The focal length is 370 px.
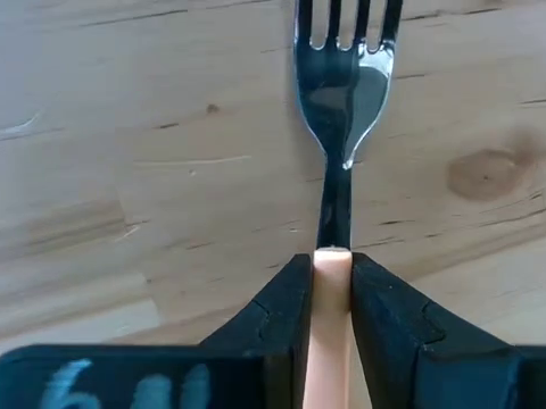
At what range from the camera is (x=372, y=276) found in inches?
3.41

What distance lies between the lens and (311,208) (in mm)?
107

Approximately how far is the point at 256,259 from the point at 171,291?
0.026m

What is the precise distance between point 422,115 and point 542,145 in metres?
0.046

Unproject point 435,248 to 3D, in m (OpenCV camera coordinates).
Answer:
(0.054, 0.015, 0.119)

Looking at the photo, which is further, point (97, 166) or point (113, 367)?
point (97, 166)

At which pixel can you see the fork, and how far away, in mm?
(333, 170), 95 mm

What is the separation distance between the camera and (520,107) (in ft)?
0.349

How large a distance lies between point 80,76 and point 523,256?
149mm

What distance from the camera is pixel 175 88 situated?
0.091 m

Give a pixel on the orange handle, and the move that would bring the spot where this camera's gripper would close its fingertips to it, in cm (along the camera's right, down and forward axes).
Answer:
(330, 273), offset (-0.3, -0.2, -1.2)

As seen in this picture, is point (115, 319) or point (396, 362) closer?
point (396, 362)

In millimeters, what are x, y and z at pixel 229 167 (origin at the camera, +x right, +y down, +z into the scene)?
(-11, -10, 99)

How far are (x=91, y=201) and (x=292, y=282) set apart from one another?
5.5 centimetres

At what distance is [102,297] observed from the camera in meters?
0.106

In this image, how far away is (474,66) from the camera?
0.100 metres

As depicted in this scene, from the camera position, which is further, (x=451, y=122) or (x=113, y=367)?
(x=451, y=122)

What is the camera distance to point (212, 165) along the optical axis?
98 millimetres

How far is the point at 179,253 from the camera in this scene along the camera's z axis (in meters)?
0.105
